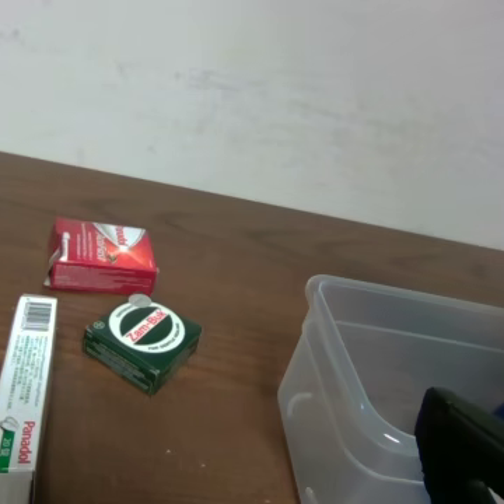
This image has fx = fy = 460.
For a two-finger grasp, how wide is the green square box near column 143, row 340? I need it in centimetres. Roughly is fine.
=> Close to 6 centimetres.
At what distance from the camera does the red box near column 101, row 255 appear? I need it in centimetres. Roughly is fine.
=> Depth: 39 centimetres.
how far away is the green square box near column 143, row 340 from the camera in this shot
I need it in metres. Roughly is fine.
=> I'd estimate 0.32 metres.
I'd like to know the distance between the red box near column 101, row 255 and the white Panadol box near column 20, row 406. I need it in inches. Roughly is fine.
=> Approximately 7 inches.
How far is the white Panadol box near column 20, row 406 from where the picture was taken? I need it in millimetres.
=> 222 millimetres from the camera.
